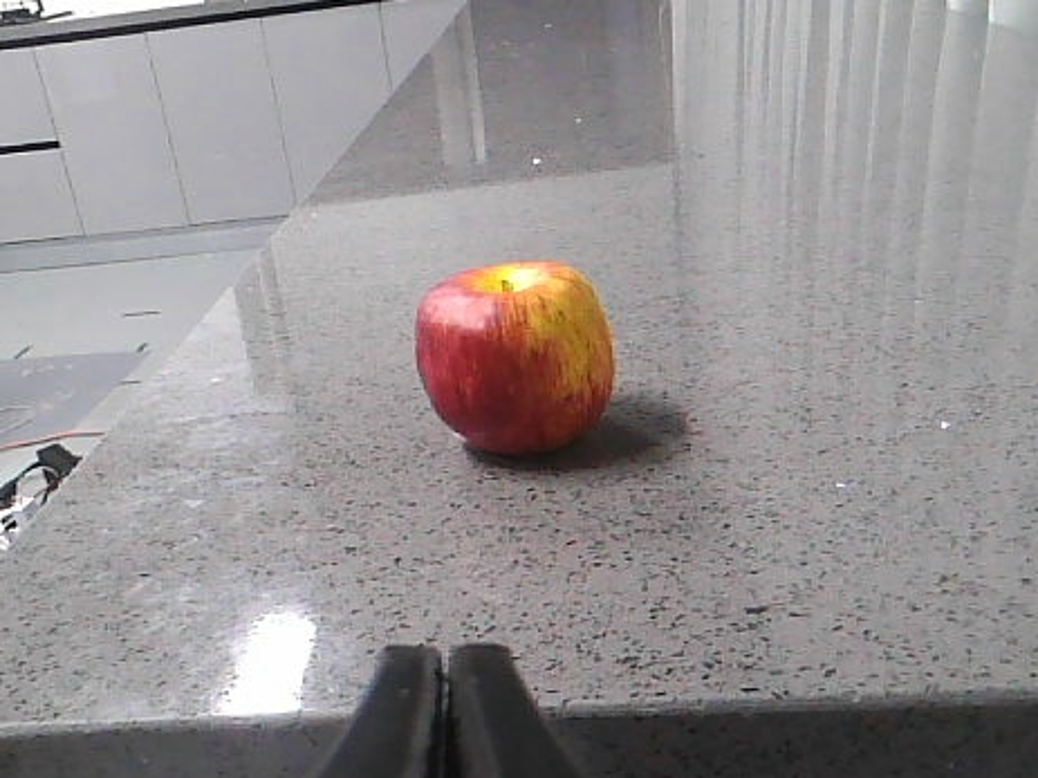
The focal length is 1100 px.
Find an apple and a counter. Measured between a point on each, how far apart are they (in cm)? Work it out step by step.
Apple: pixel (516, 357), depth ≈ 36.8 cm
Counter: pixel (897, 554), depth ≈ 31.5 cm
Difference across the image ≈ 12.1 cm
Depth difference = 36.8 - 31.5 = 5.3 cm
Total distance = √(difference across the image² + depth difference²) = √(12.1² + 5.3²) = 13.2 cm
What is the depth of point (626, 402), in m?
0.434
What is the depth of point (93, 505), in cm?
41.2
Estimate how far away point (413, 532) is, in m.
0.362
